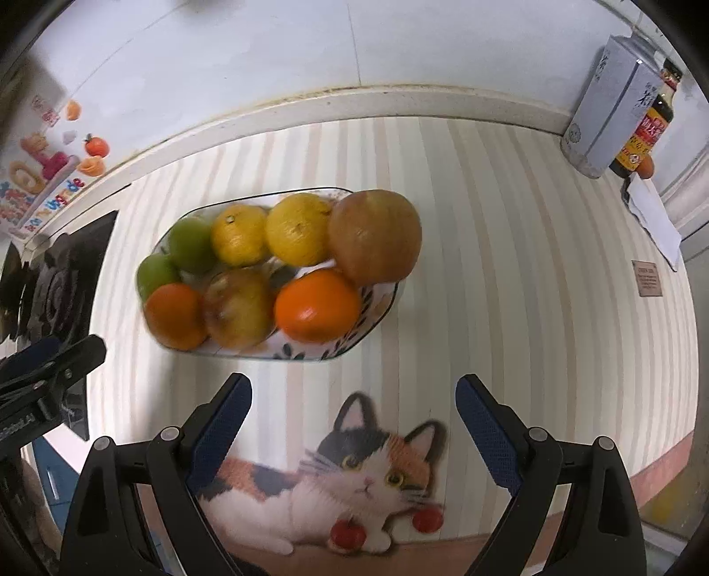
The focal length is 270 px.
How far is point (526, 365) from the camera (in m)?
0.205
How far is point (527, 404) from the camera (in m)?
0.195
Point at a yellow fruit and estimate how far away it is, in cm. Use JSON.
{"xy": [296, 227], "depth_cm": 19.4}
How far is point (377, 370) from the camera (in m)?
0.222
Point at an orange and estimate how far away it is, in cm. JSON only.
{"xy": [318, 306], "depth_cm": 17.6}
